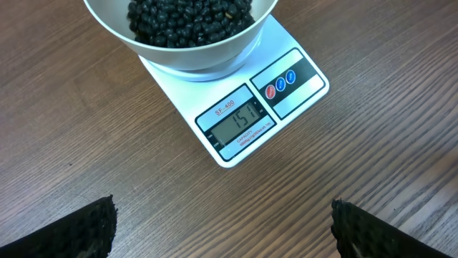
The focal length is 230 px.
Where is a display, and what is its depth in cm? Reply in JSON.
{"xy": [244, 117], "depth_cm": 24.2}
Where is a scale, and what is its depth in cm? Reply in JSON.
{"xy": [239, 99], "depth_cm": 24.4}
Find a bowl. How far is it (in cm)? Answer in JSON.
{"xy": [195, 58], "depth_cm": 18.1}
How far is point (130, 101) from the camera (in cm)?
26.5
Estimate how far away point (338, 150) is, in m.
0.26
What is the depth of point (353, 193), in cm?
24.6
